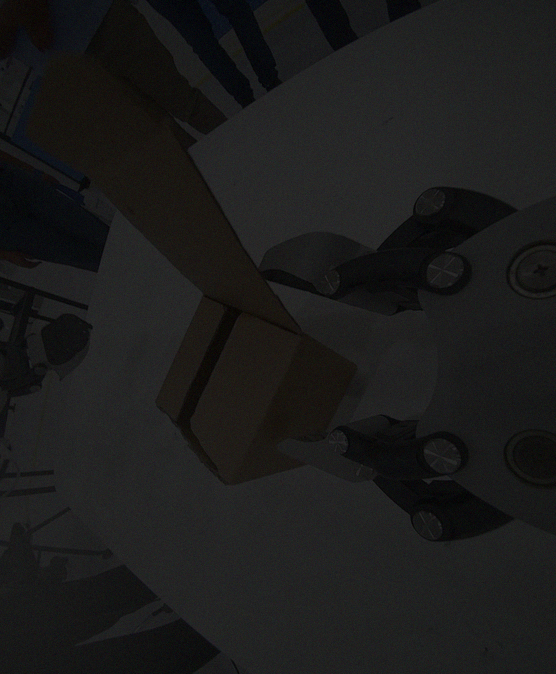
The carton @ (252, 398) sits 0.117 meters from the camera.
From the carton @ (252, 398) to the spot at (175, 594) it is 0.246 meters.
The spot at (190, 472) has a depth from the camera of 0.243 meters.
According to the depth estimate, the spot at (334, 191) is 0.214 meters from the camera.
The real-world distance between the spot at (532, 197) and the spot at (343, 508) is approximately 0.221 meters.
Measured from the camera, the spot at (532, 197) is 0.134 meters away.
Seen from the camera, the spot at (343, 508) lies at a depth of 0.161 meters.
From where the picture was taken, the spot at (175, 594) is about 0.227 meters away.
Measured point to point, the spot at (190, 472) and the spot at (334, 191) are 0.291 meters apart.
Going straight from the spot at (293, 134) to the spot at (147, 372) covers 0.326 meters.
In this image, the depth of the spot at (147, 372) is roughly 0.318 meters.
